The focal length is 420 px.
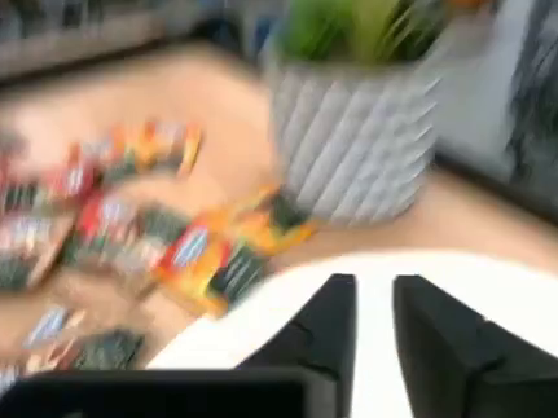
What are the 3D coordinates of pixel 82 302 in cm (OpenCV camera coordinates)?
(-13.2, 6.3, 30.1)

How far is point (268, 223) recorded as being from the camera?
1.107 feet

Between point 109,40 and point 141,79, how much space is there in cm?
12.0

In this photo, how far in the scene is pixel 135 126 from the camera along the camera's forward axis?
492 millimetres

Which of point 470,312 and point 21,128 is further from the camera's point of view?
point 21,128

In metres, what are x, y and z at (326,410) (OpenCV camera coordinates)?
(0.005, 0.021, 0.043)

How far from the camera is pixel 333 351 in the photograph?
0.207 ft

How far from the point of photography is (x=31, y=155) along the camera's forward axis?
0.457m

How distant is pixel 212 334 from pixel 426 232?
175 mm

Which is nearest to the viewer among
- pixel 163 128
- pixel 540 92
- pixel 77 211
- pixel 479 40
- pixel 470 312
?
pixel 470 312

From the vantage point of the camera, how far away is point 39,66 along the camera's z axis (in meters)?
0.595

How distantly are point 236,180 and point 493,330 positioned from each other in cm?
34.0

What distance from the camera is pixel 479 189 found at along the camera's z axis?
1.151 feet

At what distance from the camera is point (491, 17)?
11.015 feet

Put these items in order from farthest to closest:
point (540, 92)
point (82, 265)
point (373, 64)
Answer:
point (540, 92), point (82, 265), point (373, 64)

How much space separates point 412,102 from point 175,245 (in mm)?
199

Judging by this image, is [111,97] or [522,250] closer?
[522,250]

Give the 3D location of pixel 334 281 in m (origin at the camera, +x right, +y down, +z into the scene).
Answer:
(0.013, 0.017, 0.096)

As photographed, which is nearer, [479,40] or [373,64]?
[373,64]

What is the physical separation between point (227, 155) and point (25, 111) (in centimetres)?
27.5

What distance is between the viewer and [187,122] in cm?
49.2

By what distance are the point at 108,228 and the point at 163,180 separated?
0.253 ft

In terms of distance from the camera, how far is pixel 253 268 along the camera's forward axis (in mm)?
291
